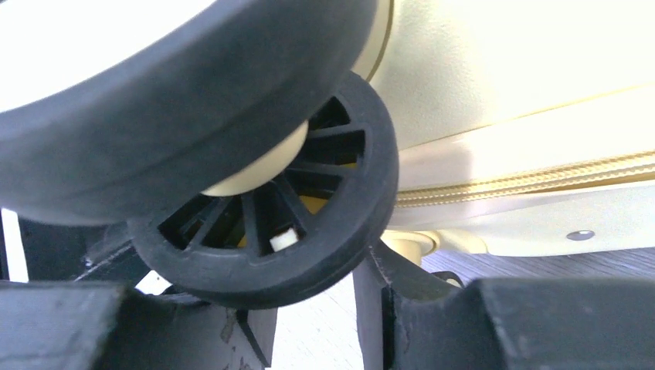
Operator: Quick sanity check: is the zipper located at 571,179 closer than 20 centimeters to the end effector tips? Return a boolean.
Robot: true
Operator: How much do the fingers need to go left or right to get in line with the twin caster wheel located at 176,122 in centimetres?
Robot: 1.3 to the left
